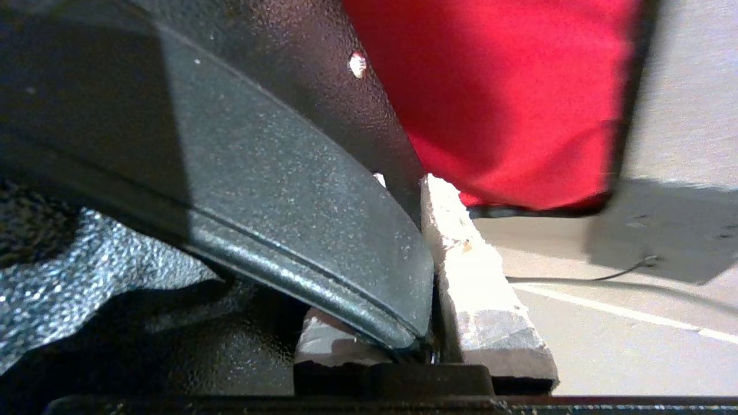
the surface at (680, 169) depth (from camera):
0.21 meters
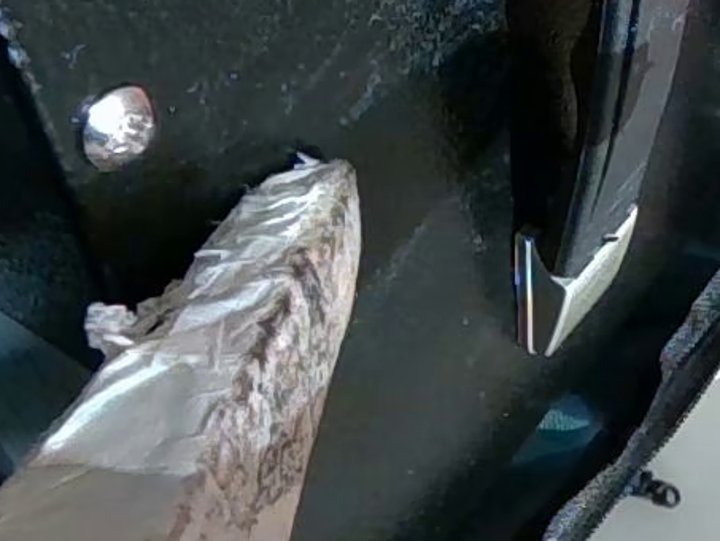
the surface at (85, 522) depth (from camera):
0.08 meters
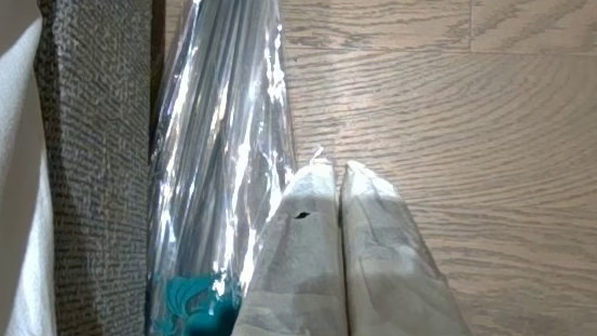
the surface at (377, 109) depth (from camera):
0.61 meters
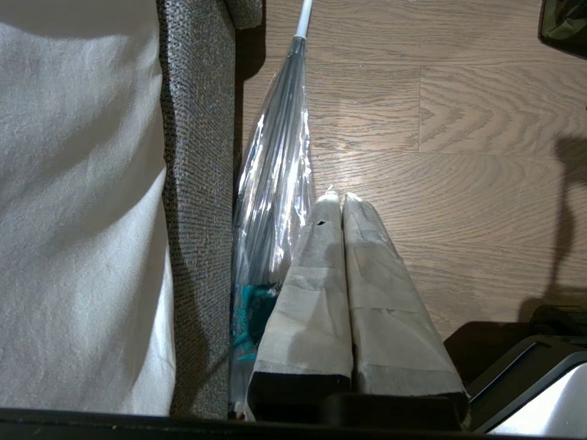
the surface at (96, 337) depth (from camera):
0.19 meters
